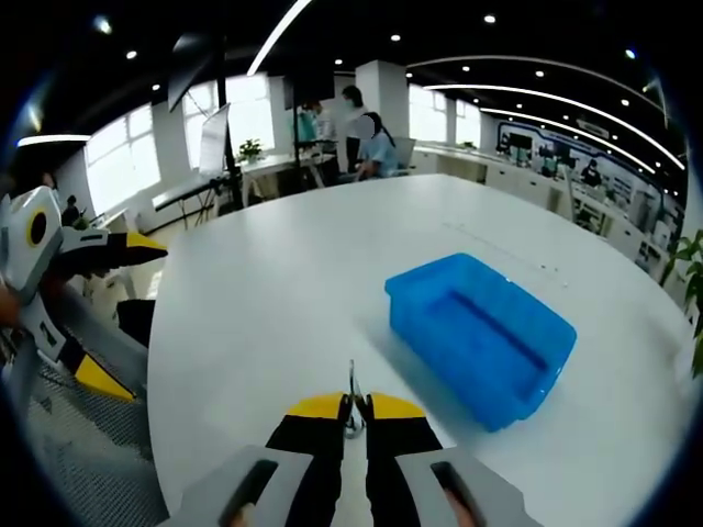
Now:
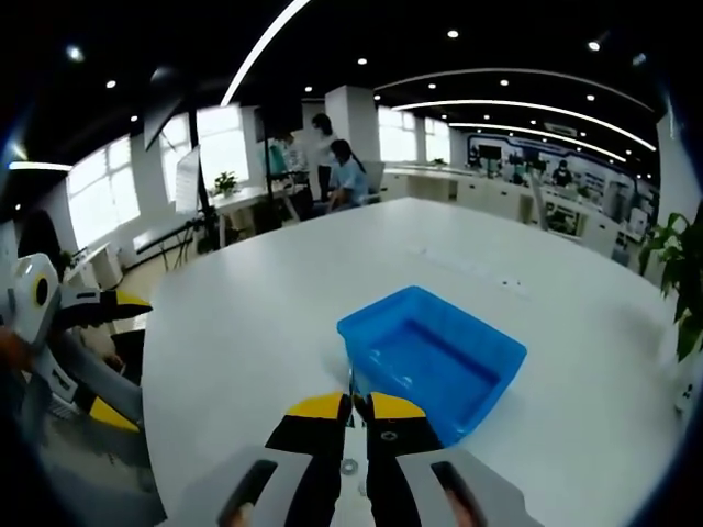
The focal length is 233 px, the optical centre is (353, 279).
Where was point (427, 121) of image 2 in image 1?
[459, 103]
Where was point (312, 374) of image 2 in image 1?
[347, 341]
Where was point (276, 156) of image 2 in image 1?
[305, 123]
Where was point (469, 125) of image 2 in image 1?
[501, 112]
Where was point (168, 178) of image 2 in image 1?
[191, 144]
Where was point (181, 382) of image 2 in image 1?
[192, 344]
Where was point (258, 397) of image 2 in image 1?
[282, 365]
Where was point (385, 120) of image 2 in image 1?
[415, 98]
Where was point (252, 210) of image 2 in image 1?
[276, 177]
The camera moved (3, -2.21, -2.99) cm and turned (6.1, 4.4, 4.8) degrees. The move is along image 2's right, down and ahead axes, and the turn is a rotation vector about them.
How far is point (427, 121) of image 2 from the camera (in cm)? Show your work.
In image 1: (459, 103)
Lens distortion: too large to triangulate
Depth by eye ≈ 482.2 cm
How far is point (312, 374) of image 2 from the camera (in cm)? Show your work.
In image 1: (347, 341)
Lens distortion: too large to triangulate
Depth by eye ≈ 24.7 cm
